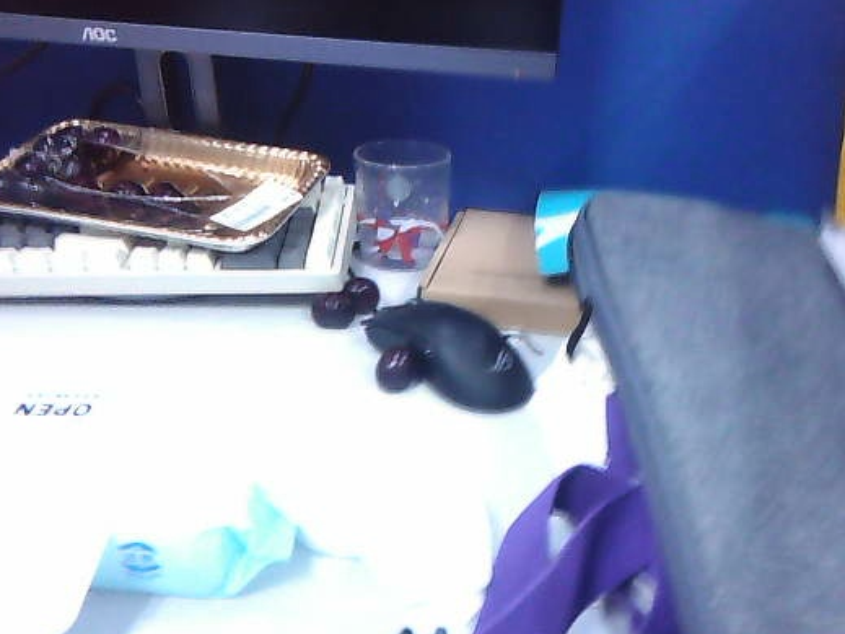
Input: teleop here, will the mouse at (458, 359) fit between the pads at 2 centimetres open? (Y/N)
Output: N.
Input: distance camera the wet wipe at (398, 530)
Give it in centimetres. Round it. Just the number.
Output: 34
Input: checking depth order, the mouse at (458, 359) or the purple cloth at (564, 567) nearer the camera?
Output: purple cloth
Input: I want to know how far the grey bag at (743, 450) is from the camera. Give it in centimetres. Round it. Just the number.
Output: 28
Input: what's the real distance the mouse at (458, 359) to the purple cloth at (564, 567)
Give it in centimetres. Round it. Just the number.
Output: 20
